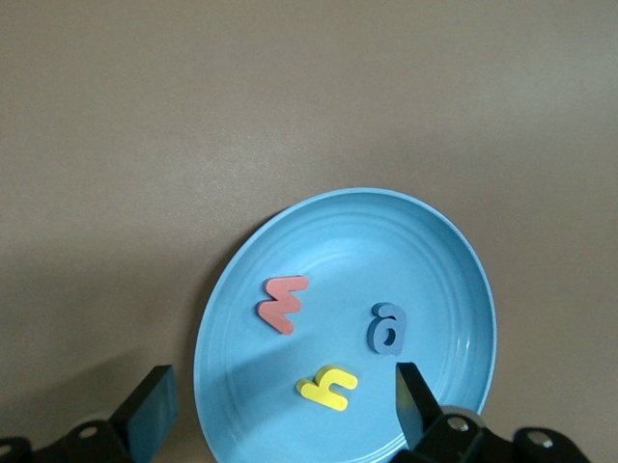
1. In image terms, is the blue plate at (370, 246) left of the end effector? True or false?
False
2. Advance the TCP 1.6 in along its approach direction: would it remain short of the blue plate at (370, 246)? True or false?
True
